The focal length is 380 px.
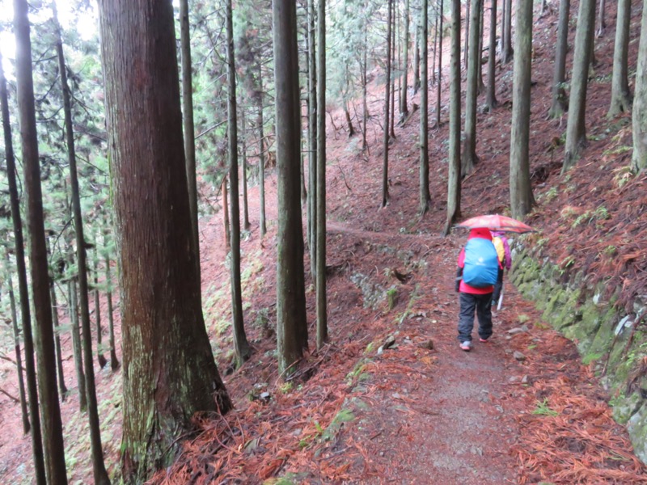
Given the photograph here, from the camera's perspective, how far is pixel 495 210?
1123 centimetres

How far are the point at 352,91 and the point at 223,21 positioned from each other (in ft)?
59.5

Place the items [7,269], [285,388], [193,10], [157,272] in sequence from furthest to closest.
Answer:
1. [7,269]
2. [193,10]
3. [285,388]
4. [157,272]

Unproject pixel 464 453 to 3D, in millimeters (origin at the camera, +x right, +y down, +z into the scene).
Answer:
(1135, 1694, 3072)

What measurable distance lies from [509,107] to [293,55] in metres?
14.6

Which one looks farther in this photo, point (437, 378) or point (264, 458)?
point (437, 378)

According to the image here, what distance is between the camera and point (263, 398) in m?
5.18

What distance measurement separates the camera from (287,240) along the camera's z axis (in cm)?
648

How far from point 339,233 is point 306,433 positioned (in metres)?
11.3

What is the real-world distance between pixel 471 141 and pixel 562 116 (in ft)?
9.98

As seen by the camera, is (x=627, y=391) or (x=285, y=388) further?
(x=285, y=388)

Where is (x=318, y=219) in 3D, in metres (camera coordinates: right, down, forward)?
(-0.11, -0.49, 8.18)

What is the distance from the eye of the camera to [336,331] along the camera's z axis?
32.4 feet

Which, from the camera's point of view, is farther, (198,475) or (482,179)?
(482,179)

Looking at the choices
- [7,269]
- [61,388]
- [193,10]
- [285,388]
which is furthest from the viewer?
[61,388]

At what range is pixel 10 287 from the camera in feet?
53.1

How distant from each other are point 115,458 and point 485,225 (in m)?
12.5

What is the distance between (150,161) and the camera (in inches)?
139

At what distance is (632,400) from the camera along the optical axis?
3.24 meters

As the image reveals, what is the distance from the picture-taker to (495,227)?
5094mm

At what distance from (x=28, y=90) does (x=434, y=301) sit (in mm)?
7366

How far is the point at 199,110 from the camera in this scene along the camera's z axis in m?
15.0

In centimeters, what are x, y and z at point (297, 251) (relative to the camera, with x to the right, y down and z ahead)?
(-45, 16, 655)
